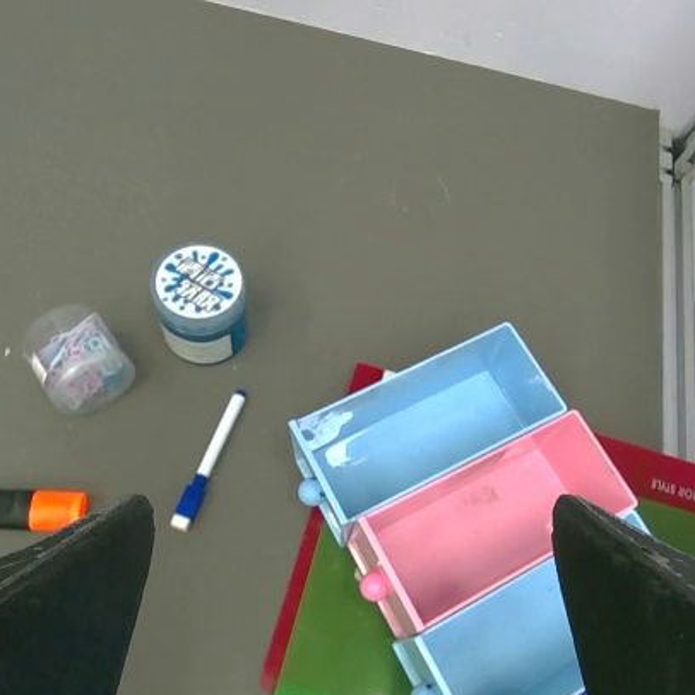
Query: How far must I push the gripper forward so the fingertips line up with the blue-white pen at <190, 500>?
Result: approximately 6.9 inches
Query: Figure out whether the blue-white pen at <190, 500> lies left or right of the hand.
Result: left
